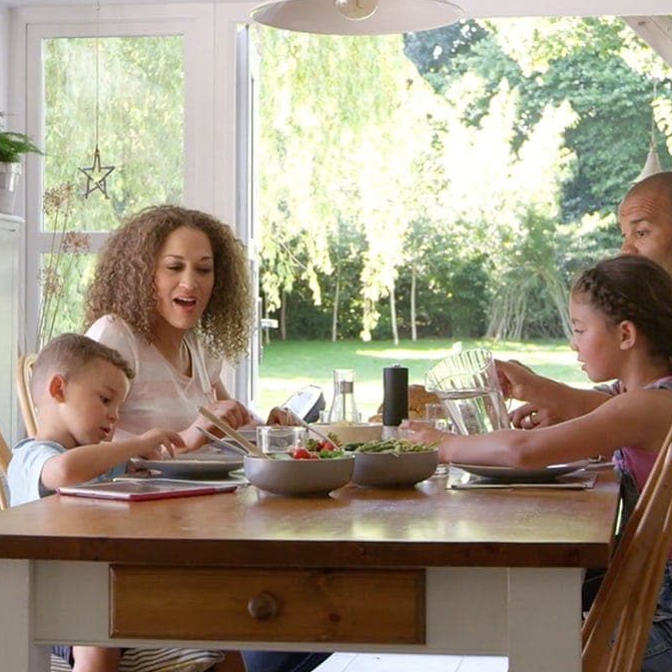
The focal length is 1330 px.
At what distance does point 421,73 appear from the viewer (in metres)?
11.5

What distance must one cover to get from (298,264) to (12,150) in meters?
7.64

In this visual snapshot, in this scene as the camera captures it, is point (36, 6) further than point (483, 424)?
Yes

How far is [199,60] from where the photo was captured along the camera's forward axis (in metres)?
4.52

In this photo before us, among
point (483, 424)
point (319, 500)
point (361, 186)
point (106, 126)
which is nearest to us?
point (319, 500)

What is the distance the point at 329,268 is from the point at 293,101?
72.5 inches

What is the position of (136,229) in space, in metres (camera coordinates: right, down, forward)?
(-0.46, -0.24, 3.03)

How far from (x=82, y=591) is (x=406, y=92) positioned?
997 centimetres

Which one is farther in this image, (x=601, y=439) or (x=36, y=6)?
(x=36, y=6)

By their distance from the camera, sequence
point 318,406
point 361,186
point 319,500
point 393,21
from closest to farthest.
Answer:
point 319,500
point 393,21
point 318,406
point 361,186

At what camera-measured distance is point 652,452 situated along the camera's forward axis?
2068 millimetres

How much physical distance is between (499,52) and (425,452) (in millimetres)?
9789

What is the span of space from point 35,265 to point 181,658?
2812 mm

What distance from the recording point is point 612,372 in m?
2.22

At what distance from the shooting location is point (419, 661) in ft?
13.3

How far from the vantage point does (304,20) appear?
2.73 metres

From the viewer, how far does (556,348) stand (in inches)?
441

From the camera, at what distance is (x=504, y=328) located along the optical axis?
11504mm

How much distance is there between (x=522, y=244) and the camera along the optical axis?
1132 centimetres

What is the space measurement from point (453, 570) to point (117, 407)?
100 centimetres

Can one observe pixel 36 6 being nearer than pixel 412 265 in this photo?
Yes

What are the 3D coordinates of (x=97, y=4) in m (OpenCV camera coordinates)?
(-0.82, -1.14, 4.55)

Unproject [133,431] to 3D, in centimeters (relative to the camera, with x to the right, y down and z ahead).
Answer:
(-42, 20, 276)
